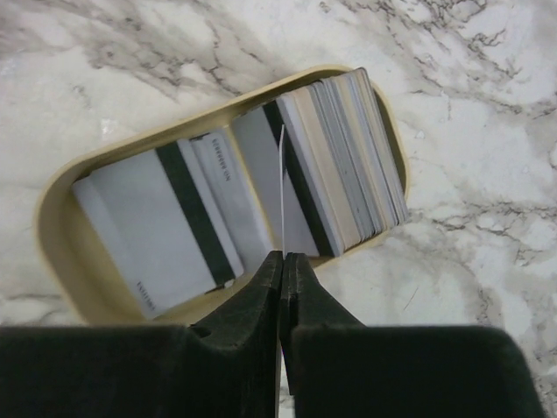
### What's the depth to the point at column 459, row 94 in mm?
Its depth is about 267 mm.

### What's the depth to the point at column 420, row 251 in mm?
Its depth is about 275 mm.

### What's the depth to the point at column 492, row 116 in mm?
Its depth is about 277 mm.

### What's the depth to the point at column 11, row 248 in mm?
Its depth is about 211 mm.

